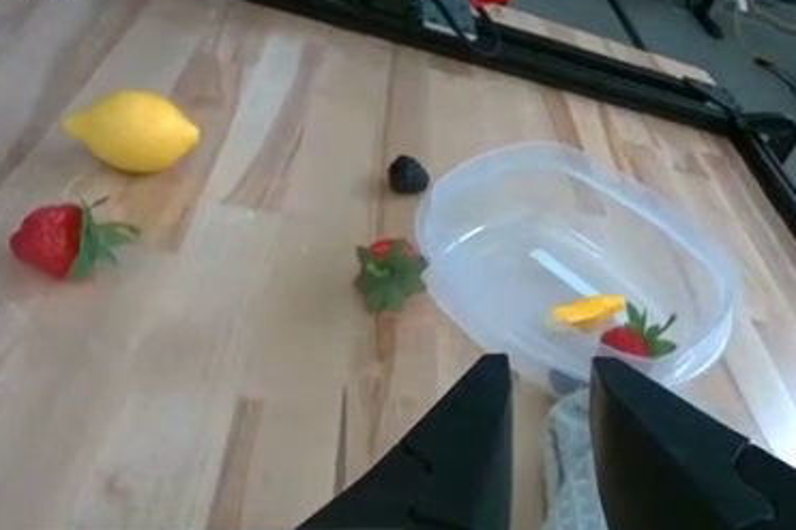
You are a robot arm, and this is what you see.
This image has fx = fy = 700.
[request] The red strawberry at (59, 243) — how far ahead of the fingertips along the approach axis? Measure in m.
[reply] 0.182
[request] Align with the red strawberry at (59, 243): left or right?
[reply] left
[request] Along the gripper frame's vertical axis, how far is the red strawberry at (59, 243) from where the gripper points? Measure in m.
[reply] down by 0.038
